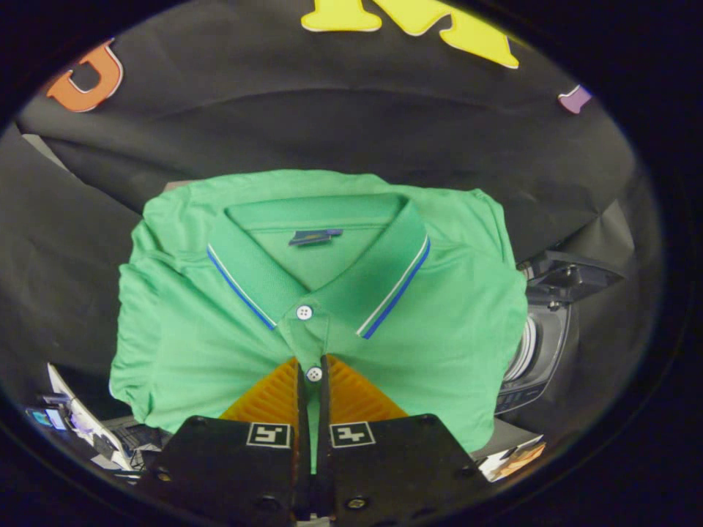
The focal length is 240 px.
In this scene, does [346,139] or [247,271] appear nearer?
[247,271]

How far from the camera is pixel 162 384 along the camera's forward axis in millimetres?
120

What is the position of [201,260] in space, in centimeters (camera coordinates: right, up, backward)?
(-12.0, 0.3, -16.2)

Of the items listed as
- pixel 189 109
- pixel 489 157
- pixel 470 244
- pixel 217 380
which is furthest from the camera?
pixel 489 157

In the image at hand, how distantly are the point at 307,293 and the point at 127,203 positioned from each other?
0.90 m

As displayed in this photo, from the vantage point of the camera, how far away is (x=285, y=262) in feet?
0.53

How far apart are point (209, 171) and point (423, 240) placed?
0.68 meters

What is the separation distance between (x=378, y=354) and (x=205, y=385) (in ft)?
0.42

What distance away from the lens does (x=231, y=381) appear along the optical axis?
4.94 inches

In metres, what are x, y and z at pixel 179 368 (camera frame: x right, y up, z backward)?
(-0.129, -0.095, -0.128)

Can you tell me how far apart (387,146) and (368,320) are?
21.31 inches

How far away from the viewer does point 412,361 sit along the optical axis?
0.466 ft

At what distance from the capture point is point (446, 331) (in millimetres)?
150

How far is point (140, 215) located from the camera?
0.59 metres

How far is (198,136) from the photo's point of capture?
0.41 meters

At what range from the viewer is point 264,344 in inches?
5.60

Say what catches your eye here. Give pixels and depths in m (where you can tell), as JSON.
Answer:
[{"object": "booth wall", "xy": [295, 125], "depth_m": 0.442}, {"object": "green polo shirt", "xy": [318, 293], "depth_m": 0.146}, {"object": "washing machine", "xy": [543, 337]}]

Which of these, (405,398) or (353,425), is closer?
(353,425)
